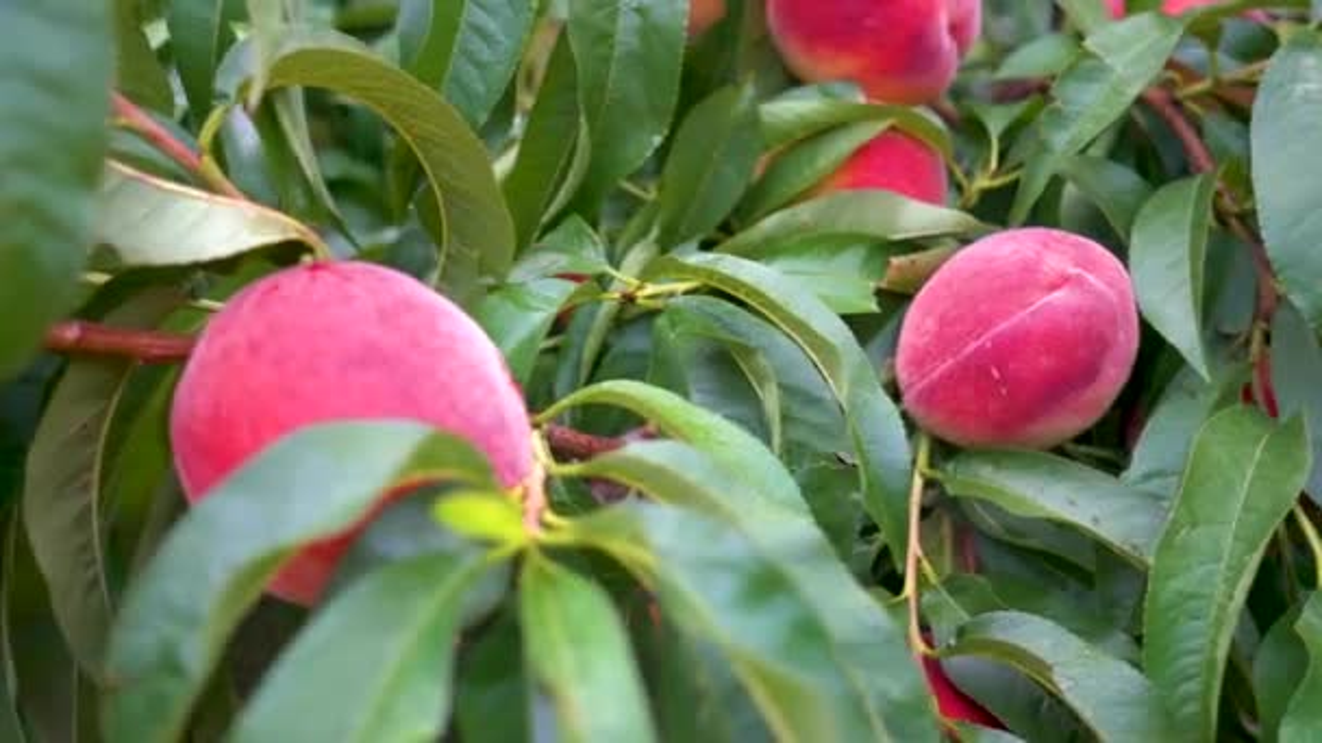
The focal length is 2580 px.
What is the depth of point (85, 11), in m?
0.451
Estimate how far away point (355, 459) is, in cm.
45.8
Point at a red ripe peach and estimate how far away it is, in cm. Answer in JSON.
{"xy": [340, 376], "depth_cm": 50.5}
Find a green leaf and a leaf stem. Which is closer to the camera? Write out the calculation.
Green leaf: pixel (79, 485), depth ≈ 57.6 cm
Leaf stem: pixel (916, 544), depth ≈ 65.6 cm
Depths: 57.6 < 65.6
Closer to the camera: green leaf
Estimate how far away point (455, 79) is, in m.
0.646
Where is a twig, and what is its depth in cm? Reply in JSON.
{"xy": [1223, 196], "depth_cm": 75.8}
